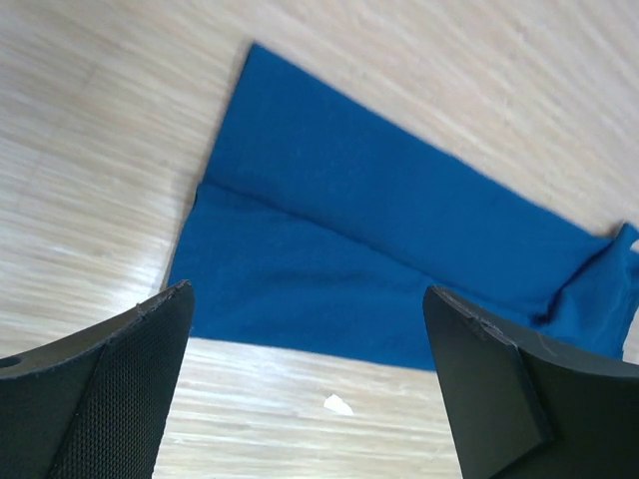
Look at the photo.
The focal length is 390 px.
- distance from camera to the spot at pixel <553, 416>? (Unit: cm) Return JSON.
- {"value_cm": 7.0}
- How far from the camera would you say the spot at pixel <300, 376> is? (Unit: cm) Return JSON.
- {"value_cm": 33.3}
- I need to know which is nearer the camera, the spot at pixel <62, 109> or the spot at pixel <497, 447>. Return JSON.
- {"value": "spot at pixel <497, 447>"}
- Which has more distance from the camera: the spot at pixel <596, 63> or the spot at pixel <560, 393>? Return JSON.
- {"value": "spot at pixel <596, 63>"}
